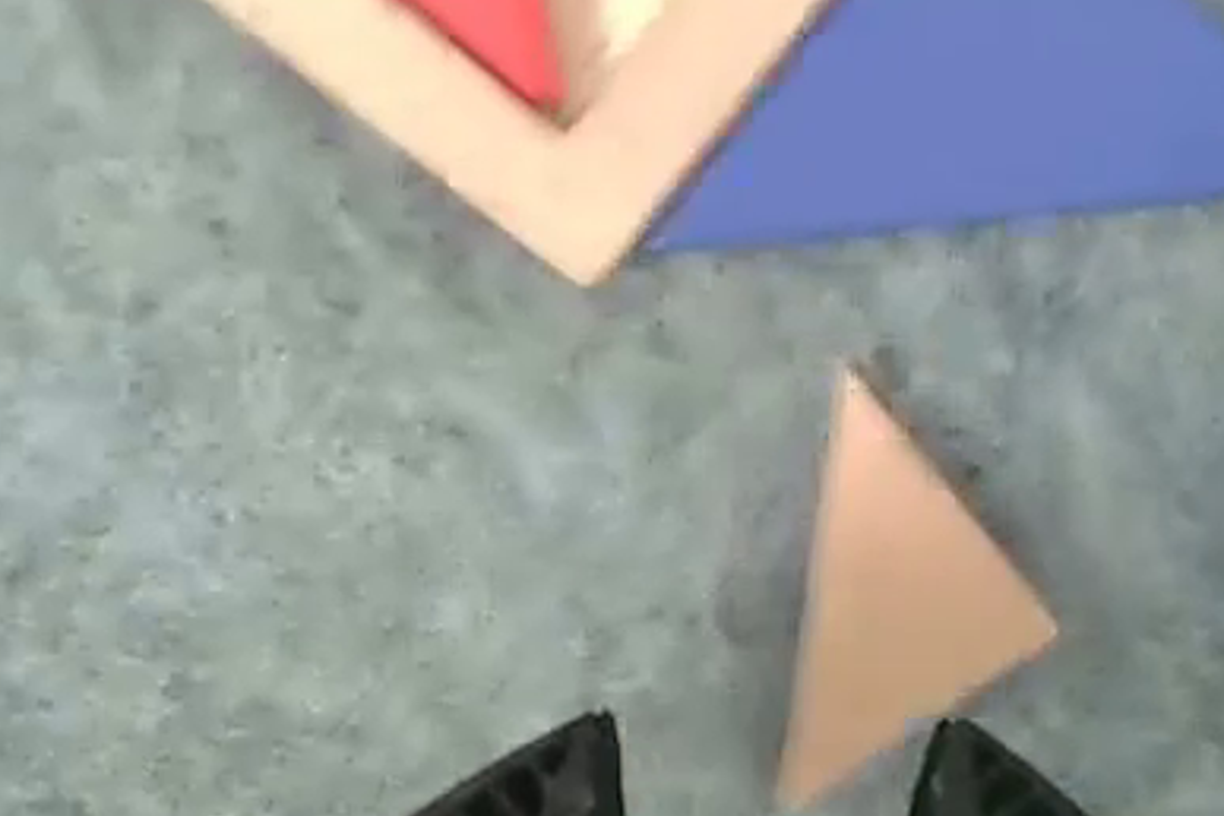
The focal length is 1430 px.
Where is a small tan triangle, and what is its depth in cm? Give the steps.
Position in the image: (899, 599)
Opposite edges: (808, 586), (1055, 621)
Apparent span = √((1055 − 808)² + (621 − 586)²) = 249 px
True span ≈ 2.6 cm
Distance = focal length × true span ÷ apparent span = 1430 × 2.6 ÷ 249 = 14.9 cm
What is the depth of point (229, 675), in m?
0.153
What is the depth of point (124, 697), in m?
0.153
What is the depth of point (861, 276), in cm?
13.9
